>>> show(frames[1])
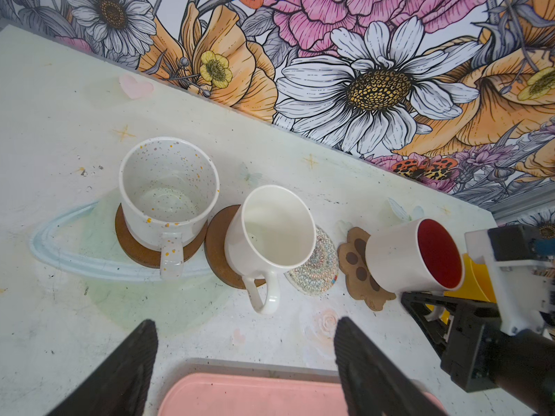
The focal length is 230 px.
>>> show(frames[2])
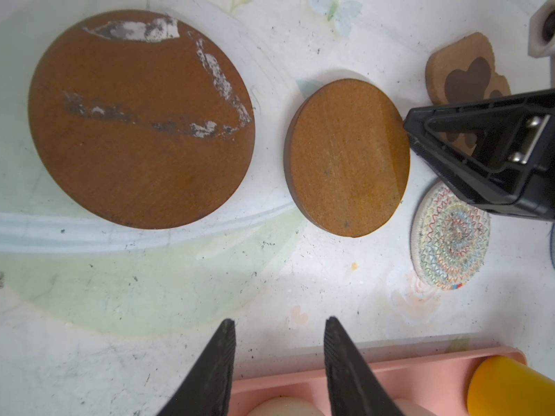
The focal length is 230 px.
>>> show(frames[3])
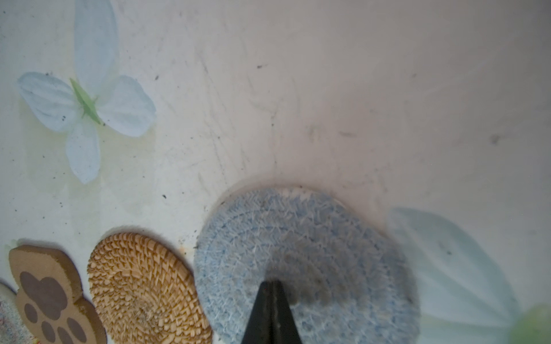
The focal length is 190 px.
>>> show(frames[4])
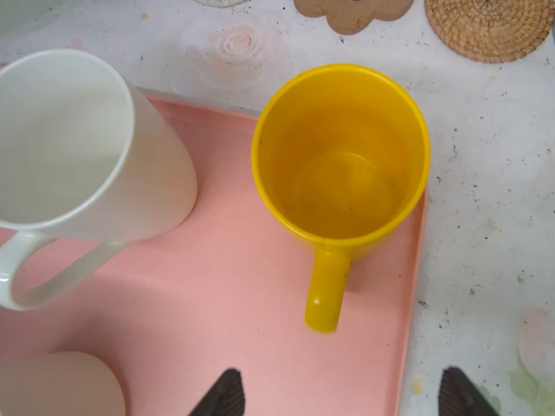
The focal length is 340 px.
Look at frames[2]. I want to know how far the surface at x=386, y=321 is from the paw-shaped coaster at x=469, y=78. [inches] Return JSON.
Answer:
{"estimate_in": 8.9}
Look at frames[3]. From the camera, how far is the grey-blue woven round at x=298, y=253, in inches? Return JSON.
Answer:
{"estimate_in": 3.6}
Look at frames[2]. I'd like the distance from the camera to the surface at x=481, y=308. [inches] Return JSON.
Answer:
{"estimate_in": 10.2}
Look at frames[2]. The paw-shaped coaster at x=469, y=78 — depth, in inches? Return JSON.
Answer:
{"estimate_in": 8.5}
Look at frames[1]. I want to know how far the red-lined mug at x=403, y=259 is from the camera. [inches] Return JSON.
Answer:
{"estimate_in": 12.7}
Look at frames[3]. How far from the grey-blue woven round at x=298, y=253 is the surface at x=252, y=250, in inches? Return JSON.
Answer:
{"estimate_in": 0.9}
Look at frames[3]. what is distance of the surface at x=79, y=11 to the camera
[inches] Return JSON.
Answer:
{"estimate_in": 4.2}
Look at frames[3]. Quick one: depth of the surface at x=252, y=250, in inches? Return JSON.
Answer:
{"estimate_in": 3.9}
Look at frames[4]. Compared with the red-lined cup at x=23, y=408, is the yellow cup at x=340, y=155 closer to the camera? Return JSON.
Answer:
{"estimate": false}
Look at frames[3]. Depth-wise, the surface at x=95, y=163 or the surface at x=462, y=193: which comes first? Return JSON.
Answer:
{"estimate": "surface at x=462, y=193"}
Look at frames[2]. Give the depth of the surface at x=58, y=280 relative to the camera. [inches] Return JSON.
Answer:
{"estimate_in": 5.1}
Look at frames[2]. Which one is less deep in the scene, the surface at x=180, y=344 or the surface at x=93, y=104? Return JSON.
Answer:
{"estimate": "surface at x=93, y=104"}
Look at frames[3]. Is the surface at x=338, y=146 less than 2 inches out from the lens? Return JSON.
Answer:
{"estimate": false}
